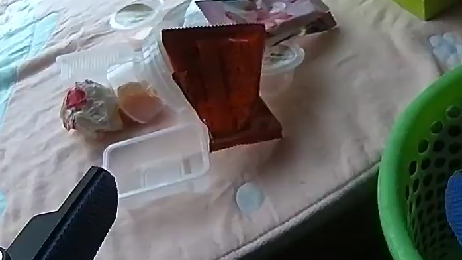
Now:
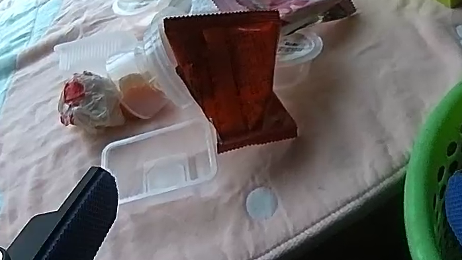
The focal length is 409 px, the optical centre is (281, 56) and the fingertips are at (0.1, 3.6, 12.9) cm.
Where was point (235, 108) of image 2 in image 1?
[226, 111]
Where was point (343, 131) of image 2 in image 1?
[324, 132]
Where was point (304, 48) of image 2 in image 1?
[287, 57]
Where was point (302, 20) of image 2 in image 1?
[286, 32]
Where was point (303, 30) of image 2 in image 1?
[287, 42]
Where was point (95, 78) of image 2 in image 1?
[96, 86]
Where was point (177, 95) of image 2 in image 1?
[173, 100]
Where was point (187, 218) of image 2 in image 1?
[181, 212]
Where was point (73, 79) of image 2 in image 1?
[75, 86]
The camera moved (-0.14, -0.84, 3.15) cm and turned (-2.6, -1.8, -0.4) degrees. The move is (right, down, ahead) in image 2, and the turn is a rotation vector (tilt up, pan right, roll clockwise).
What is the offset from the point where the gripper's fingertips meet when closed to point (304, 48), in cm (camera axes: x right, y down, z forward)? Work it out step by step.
Same point in image 1: (287, 57)
Lens distortion: small
Corrected for the turn = (287, 57) rotated by (2.6, 1.8, 0.4) degrees = (300, 39)
Parallax in y = 39 - 48 = -9 px, too small to triangulate
Depth by eye: about 33.0 cm
Right of the camera = (x - centre x) * depth / focal length = (304 - 281) * 33.0 / 409 = 1.9 cm
Down from the camera = (y - centre y) * depth / focal length = (48 - 56) * 33.0 / 409 = -0.6 cm
Offset = (right, down, depth) - fingertips = (1.9, -0.6, 33.0) - (0.1, 3.6, 12.9) = (1.8, -4.2, 20.1) cm
Would closing now pinch that exact spot? no
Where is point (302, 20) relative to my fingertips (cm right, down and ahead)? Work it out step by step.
Same point in image 1: (286, 32)
Lens distortion: small
Corrected for the turn = (286, 32) rotated by (2.6, 1.8, 0.4) degrees = (299, 13)
Parallax in y = 13 - 20 = -7 px, too small to triangulate
Depth by eye: about 34.5 cm
Right of the camera = (x - centre x) * depth / focal length = (302 - 281) * 34.5 / 409 = 1.8 cm
Down from the camera = (y - centre y) * depth / focal length = (20 - 56) * 34.5 / 409 = -3.0 cm
Offset = (right, down, depth) - fingertips = (1.8, -3.0, 34.5) - (0.1, 3.6, 12.9) = (1.7, -6.6, 21.6) cm
Would closing now pinch that exact spot? no
